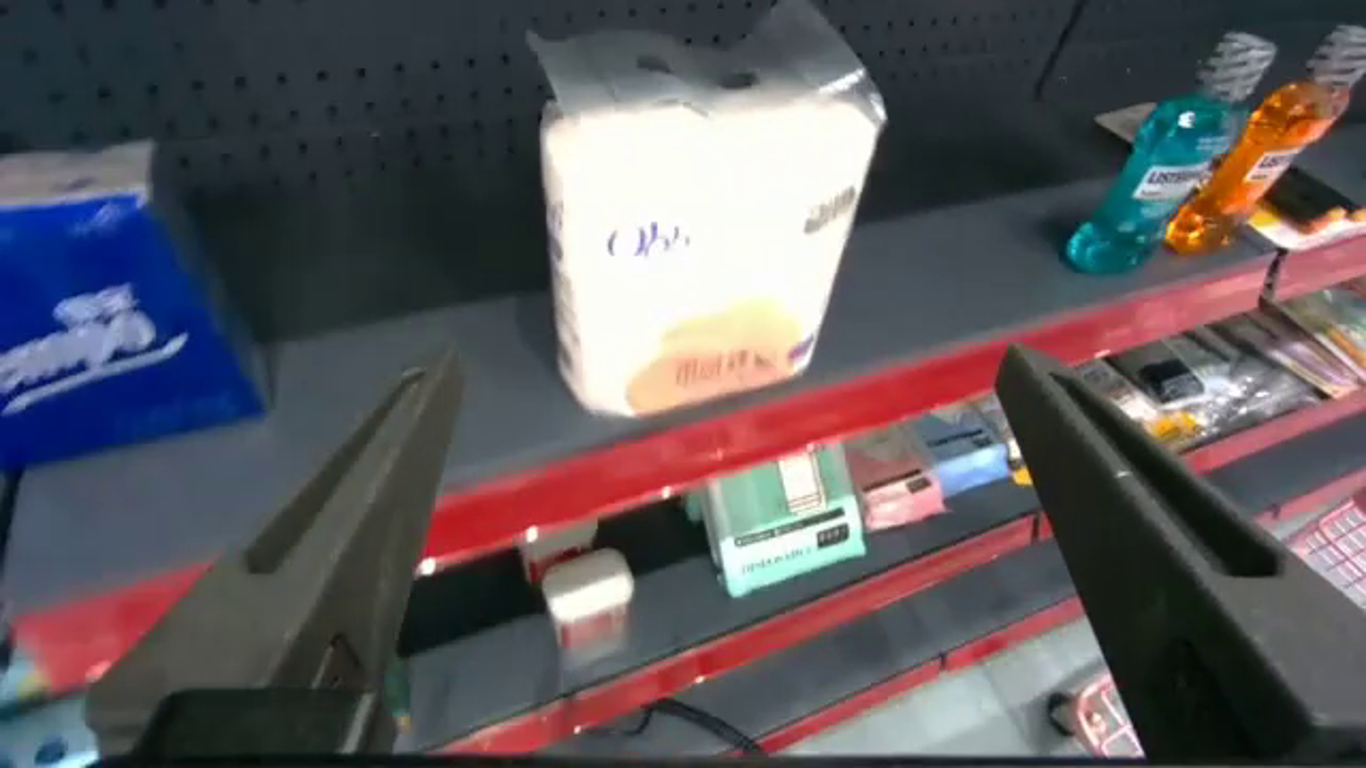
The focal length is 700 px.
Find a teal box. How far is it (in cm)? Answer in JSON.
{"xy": [780, 510], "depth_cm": 76.9}
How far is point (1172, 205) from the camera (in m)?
0.504
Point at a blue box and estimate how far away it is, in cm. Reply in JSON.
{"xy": [131, 365], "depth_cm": 32.3}
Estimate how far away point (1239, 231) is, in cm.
60.3
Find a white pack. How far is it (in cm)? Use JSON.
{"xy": [709, 141], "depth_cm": 29.0}
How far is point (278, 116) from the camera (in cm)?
49.1
